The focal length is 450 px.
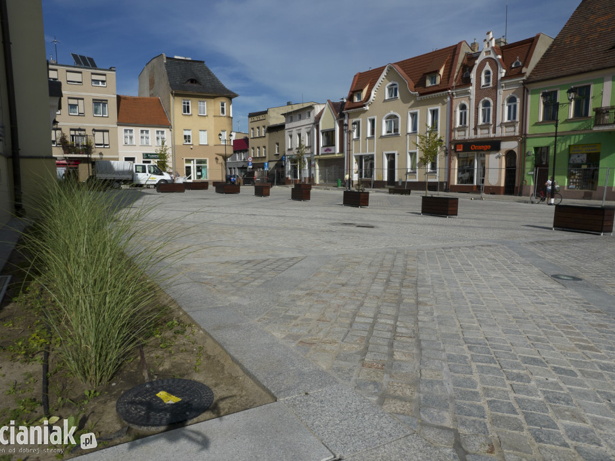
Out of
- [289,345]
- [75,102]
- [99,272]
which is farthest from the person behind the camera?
[75,102]

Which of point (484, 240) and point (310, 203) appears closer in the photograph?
point (484, 240)

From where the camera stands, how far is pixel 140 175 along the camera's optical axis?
36.8 metres

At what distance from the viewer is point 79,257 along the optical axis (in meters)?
3.28

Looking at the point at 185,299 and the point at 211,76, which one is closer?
the point at 185,299

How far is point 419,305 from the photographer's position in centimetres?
507

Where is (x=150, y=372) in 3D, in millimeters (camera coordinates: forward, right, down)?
(3173, -1105, 998)

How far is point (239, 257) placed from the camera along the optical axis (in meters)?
7.46

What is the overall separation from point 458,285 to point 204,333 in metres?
3.62

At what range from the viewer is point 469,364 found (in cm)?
351

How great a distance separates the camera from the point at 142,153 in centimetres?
4991

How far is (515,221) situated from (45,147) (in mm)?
14464

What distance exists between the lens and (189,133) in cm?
5206

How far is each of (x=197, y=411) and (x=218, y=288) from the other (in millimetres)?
2847

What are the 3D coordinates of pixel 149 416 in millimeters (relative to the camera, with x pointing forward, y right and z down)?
(2565, -902, 1057)

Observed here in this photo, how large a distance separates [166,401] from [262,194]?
23.9 meters

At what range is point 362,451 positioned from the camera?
2304 mm

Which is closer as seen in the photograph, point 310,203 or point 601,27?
point 310,203

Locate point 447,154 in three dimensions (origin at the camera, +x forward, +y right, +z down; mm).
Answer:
(35965, 11025, -5997)

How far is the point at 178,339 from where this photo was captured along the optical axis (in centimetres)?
378

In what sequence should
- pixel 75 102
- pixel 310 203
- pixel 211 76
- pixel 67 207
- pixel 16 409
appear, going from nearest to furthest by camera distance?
pixel 16 409 < pixel 67 207 < pixel 310 203 < pixel 75 102 < pixel 211 76

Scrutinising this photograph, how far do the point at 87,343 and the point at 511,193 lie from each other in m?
33.0

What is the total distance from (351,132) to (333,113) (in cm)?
503
